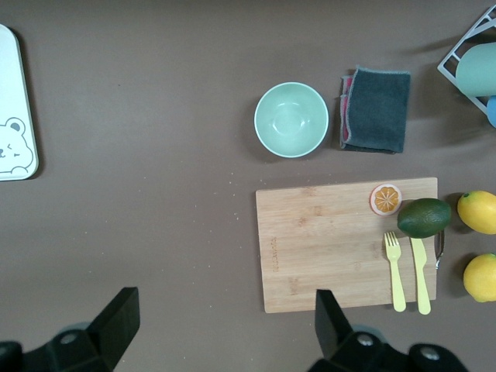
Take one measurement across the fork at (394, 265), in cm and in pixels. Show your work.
Real span: about 15.6 cm
Edge pixels: (390, 231), (401, 311)
Span in pixels = sqrt((401 - 390)^2 + (311 - 231)^2) = 81 px
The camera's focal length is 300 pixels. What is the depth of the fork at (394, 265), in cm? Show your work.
Depth = focal length * real span / span in pixels = 300 * 15.6 / 81 = 57.8 cm
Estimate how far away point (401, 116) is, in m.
0.512
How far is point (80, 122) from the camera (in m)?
0.533
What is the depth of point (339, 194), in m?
0.536
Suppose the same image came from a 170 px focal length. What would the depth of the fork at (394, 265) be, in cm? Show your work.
Depth = focal length * real span / span in pixels = 170 * 15.6 / 81 = 32.7 cm
